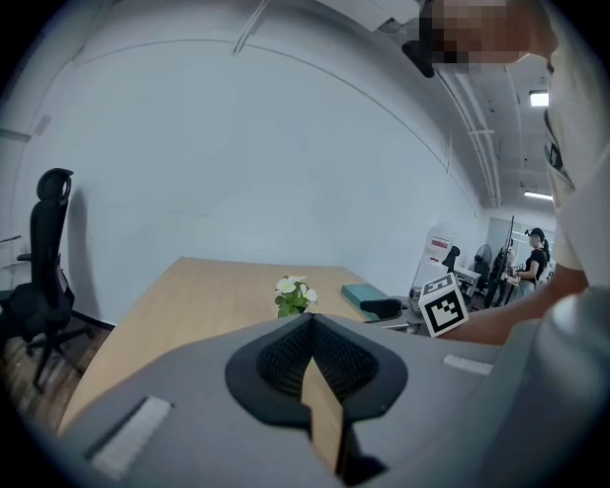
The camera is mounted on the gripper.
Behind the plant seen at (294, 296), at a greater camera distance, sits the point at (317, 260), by 25.5 inches.
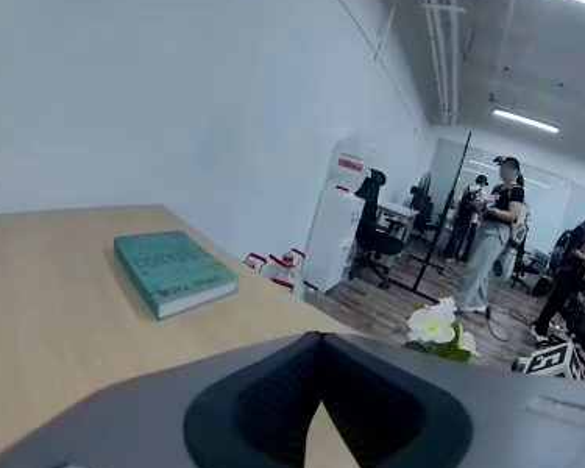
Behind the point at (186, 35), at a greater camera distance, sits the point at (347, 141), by 40.5 inches.
